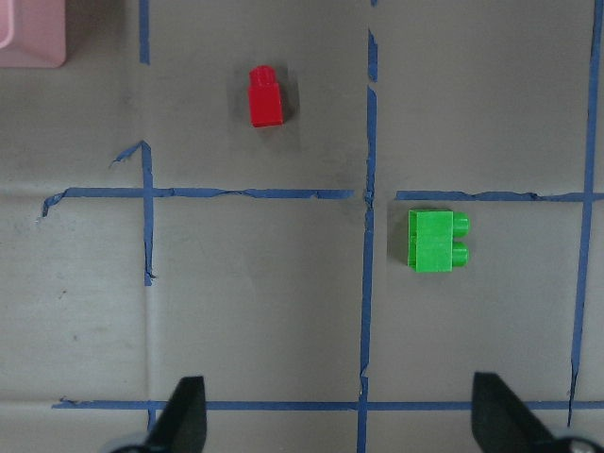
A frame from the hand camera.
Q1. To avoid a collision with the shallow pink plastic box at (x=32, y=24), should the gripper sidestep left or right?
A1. Right.

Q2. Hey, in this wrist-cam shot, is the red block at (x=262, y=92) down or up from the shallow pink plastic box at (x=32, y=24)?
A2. Down.

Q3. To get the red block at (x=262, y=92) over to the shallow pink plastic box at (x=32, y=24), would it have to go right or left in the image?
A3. Left.

